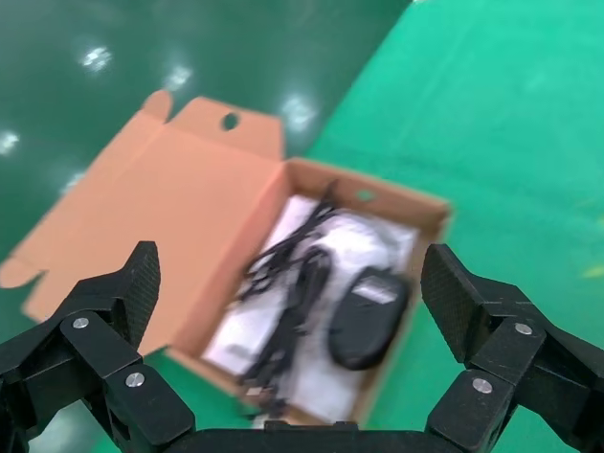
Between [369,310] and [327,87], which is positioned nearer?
[369,310]

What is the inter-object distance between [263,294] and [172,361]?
110mm

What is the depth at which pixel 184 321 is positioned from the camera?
1.201 feet

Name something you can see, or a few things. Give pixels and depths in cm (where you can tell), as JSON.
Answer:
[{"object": "cable", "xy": [289, 297]}, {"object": "mouse", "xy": [369, 316], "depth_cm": 35.3}]

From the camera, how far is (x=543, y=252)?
388 mm

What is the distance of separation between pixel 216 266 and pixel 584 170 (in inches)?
14.30

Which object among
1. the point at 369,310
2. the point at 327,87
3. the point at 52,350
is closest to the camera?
the point at 52,350

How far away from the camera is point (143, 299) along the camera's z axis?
0.436 feet

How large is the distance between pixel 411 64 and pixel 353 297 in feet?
1.069

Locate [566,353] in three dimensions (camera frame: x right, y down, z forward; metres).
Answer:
(0.064, 0.031, 0.105)

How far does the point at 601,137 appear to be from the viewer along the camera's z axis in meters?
0.435

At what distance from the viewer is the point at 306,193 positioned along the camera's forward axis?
1.467 ft

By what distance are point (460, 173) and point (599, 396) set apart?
1.214 feet

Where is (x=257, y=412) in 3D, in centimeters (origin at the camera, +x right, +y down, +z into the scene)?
(-3.9, 16.0, 35.4)

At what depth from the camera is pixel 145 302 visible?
0.445ft

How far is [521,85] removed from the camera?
1.590 feet

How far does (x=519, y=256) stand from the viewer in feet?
1.280

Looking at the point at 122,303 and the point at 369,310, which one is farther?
the point at 369,310
